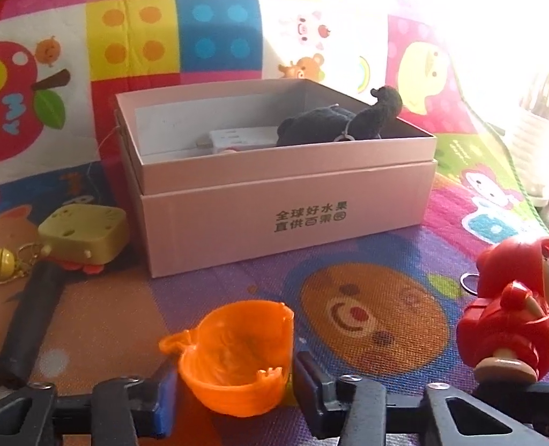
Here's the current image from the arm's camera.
Comparing how far the orange plastic pumpkin cup seen at 239,365 and the yellow cheese-shaped toy seen at 85,232 are from the camera, the farther is the yellow cheese-shaped toy.
Of the two, the yellow bell keychain seen at 3,263 and the black cylinder seen at 30,322, the farther is the yellow bell keychain.
The open pink box seen at 273,173 appears at a camera distance of 21.7 cm.
In camera coordinates, the black plush toy seen at 343,123 has a depth of 26.1 cm.
